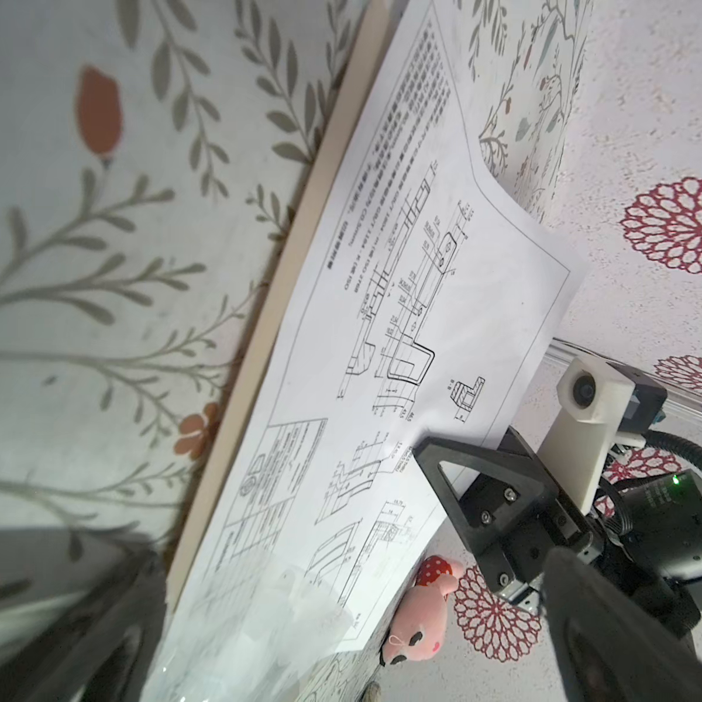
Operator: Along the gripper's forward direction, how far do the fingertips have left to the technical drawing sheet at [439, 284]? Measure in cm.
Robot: About 12.5 centimetres, forward only.
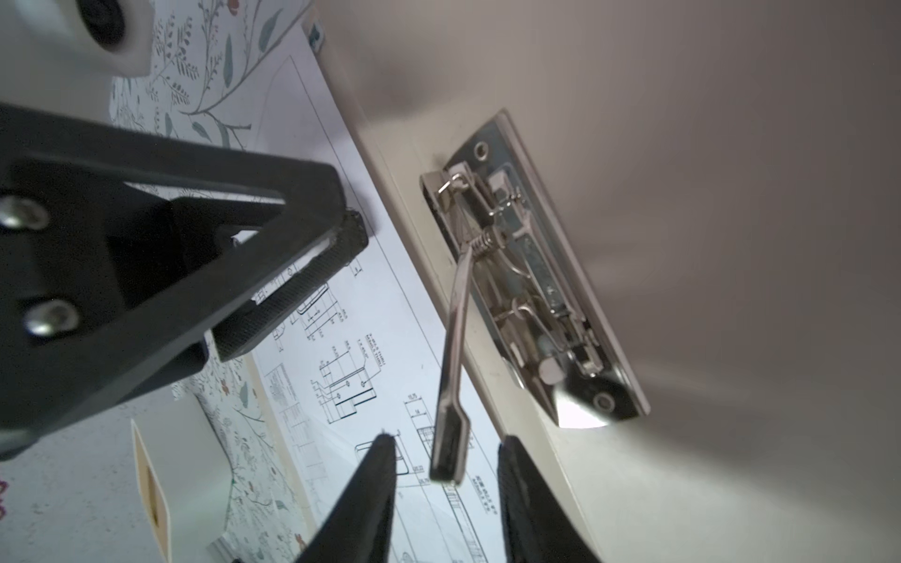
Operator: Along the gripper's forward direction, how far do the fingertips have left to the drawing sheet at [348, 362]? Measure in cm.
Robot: About 8.4 centimetres, forward only.
